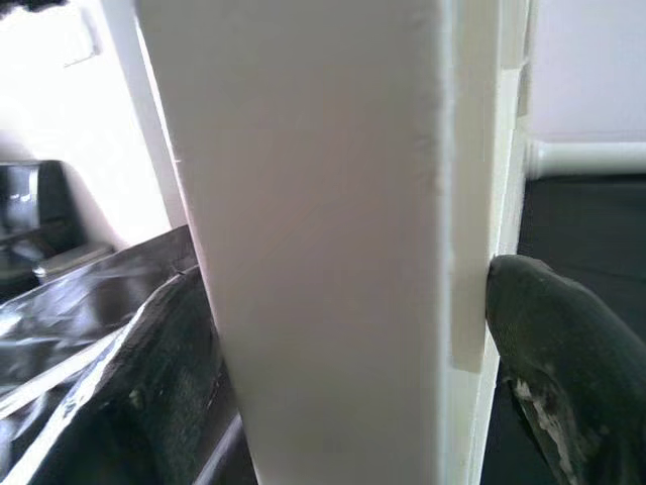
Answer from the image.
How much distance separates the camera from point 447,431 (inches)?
3.2 inches

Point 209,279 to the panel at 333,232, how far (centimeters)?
2.5 centimeters

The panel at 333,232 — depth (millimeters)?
67 millimeters

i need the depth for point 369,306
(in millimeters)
71 millimeters

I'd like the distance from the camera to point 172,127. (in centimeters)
6.5 centimeters

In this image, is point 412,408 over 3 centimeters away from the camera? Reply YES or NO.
YES

